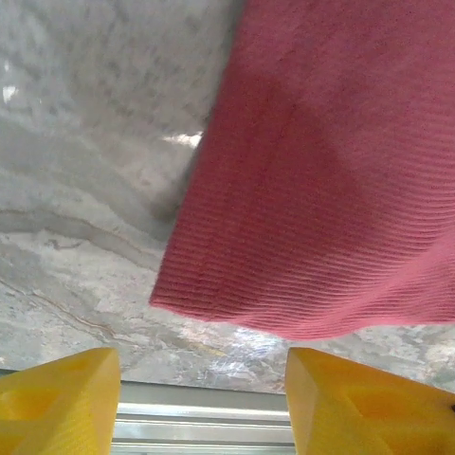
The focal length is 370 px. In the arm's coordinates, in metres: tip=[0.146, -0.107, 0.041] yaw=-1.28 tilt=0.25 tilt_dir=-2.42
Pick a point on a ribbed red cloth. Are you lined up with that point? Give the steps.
Ribbed red cloth: at (338, 212)
Going straight down, the gripper lands at: (197, 324)
Error right in the image ≈ 0.036 m
Error up in the image ≈ 0.030 m
Image right, in the arm's axes = (cos(yaw), sin(yaw)) = (cos(-1.28), sin(-1.28)) = (0.287, -0.958)
Image up, in the arm's axes = (-sin(yaw), cos(yaw)) = (0.958, 0.287)
Move = error right · image right + error up · image up = 0.036 · (0.287, -0.958) + 0.030 · (0.958, 0.287) = (0.039, -0.026) m
Goal = tip + move = (0.146, -0.107) + (0.039, -0.026) = (0.185, -0.133) m
Length of the move = √(0.039² + (-0.026)²) = 0.047 m
Lined up (within 0.02 m)? 0.047 ≥ 0.02, so no
